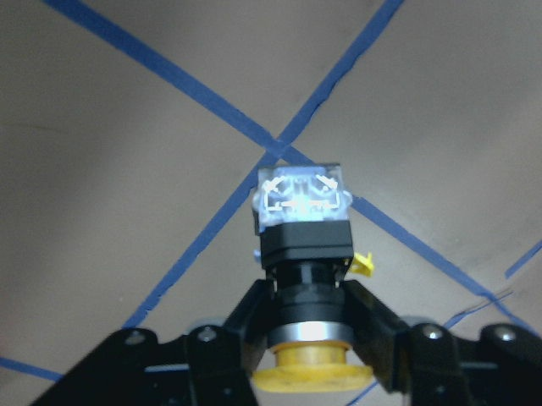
Input: Depth of the point at x=63, y=155 from the viewer (millimetres)?
Output: 220
Input: Depth of the point at x=362, y=63 from the viewer (millimetres)?
Output: 229
Input: Depth of the point at x=142, y=304 from the viewer (millimetres)?
Output: 282
Input: Depth of the point at x=174, y=179 from the viewer (millimetres)?
Output: 240
Input: Depth of the point at x=471, y=176 from the viewer (millimetres)?
Output: 286
Input: Depth of the point at x=470, y=67 from the viewer (millimetres)?
Output: 244
